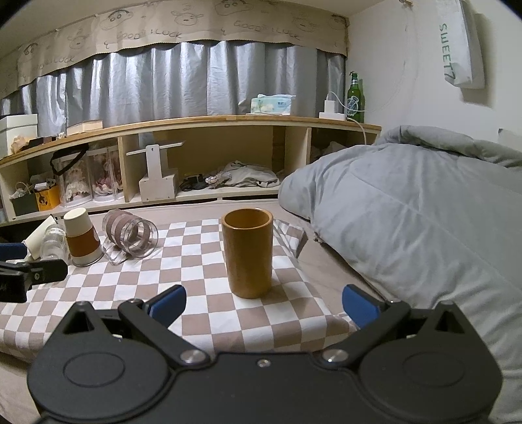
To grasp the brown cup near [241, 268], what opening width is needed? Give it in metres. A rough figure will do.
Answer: 0.07m.
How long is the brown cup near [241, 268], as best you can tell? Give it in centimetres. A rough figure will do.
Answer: 13cm.
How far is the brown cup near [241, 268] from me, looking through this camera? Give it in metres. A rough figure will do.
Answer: 0.33m.
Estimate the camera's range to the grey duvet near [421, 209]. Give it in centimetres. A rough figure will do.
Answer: 40cm.
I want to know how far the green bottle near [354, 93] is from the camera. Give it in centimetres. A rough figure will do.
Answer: 96cm.
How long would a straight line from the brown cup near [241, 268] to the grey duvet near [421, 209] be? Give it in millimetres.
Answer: 350mm.
